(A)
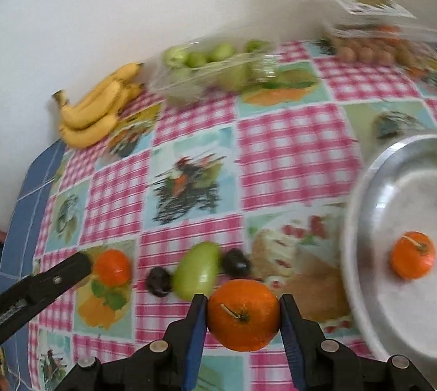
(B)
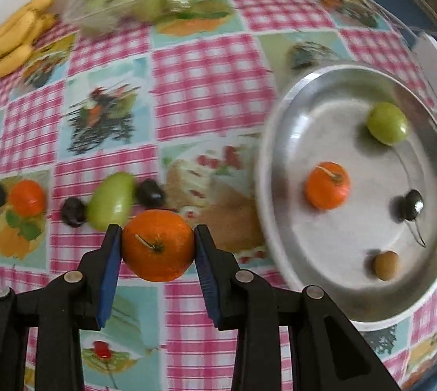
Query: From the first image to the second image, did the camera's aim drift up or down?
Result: down
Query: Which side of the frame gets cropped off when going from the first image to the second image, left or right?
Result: left
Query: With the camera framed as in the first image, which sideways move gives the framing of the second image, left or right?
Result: right
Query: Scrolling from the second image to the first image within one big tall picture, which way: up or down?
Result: up
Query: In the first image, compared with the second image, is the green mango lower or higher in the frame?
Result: lower
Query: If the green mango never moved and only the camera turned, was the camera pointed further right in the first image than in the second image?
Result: no
